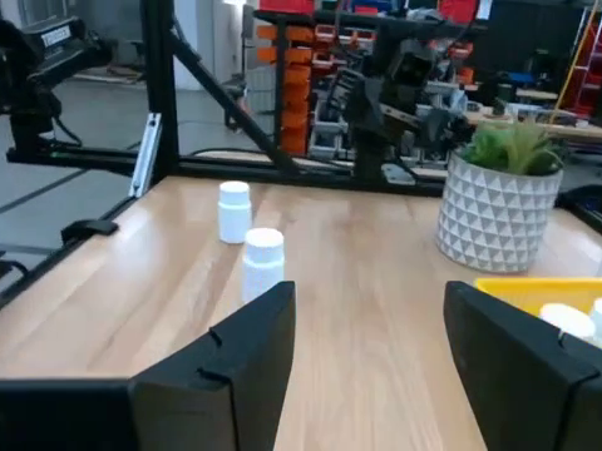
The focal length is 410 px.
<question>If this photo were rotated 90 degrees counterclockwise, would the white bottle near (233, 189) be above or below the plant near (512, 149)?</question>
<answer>Below.</answer>
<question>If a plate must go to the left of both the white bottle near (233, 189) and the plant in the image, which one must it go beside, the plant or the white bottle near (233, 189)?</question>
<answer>The white bottle.</answer>
